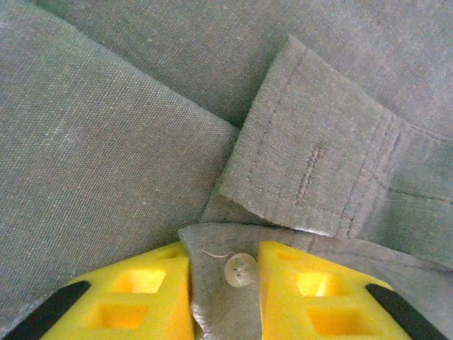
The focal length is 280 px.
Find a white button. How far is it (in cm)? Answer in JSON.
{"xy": [241, 270], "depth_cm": 8.7}
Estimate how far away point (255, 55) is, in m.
0.08
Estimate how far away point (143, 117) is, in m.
0.07
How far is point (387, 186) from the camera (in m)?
0.12
